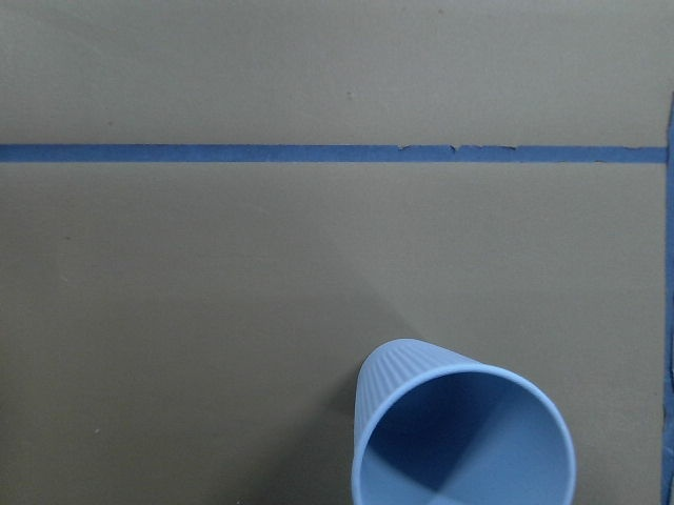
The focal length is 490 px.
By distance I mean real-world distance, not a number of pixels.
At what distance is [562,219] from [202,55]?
228 millimetres

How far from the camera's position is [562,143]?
28.8cm

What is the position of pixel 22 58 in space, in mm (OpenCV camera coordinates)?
(-174, -109, 269)

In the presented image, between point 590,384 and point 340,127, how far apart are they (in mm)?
213

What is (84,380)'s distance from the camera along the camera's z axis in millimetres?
275

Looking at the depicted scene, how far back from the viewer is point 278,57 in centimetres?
27.8

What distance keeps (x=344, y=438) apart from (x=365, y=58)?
0.722ft

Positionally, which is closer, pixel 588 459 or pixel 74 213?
pixel 74 213

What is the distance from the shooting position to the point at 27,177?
0.270 meters

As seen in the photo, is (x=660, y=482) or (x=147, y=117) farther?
(x=660, y=482)

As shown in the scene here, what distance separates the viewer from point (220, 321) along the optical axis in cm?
27.9

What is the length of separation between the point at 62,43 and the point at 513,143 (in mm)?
261

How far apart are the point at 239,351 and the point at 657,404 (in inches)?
9.97

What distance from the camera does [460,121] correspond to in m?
0.285

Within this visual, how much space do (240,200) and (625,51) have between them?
24.3cm

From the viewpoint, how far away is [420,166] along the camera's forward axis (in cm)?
28.4

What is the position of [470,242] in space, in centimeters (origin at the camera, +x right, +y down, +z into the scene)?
(7.8, -0.8, 28.7)

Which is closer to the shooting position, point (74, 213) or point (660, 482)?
point (74, 213)

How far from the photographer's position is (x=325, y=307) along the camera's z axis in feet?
0.928

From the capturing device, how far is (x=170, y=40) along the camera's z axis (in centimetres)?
27.4

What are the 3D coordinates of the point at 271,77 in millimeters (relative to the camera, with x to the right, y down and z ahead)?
(-38, -101, 278)
